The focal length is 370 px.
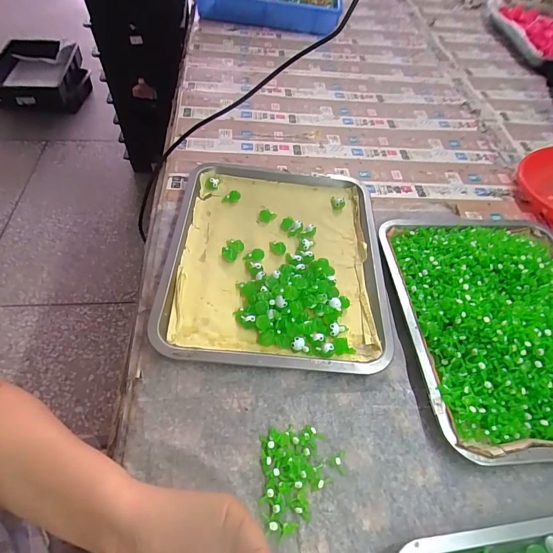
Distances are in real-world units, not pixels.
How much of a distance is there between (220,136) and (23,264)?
109.6cm

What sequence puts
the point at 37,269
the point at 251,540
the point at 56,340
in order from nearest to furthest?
1. the point at 251,540
2. the point at 56,340
3. the point at 37,269

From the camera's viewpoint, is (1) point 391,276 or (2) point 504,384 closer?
(2) point 504,384

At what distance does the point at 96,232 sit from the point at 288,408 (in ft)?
4.303

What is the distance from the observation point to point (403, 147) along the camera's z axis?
25.55 inches

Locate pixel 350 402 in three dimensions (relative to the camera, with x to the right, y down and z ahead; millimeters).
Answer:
(75, 128, 374)

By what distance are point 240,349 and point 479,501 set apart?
262 millimetres

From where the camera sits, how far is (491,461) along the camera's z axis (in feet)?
1.092

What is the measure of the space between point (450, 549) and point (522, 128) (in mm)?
729

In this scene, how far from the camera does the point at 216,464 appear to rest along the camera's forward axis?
33.0 cm

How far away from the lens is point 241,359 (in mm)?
374

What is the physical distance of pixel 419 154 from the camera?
25.22 inches

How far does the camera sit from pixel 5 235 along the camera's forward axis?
1396 millimetres

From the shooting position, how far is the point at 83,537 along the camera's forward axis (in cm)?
25.5

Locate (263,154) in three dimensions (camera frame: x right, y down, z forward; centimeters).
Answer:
(-2.1, -20.2, 61.1)

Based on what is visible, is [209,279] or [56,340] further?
[56,340]

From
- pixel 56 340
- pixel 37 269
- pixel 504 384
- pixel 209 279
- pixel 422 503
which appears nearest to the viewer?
pixel 422 503

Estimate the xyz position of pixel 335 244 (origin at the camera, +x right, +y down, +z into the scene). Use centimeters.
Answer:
(8.0, -4.3, 50.5)

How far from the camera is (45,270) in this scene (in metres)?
1.328

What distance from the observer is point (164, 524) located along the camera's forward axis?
23.8cm

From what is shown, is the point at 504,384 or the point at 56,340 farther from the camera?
the point at 56,340

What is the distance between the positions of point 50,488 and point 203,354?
15.7cm

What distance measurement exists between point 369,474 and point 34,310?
1.228 metres
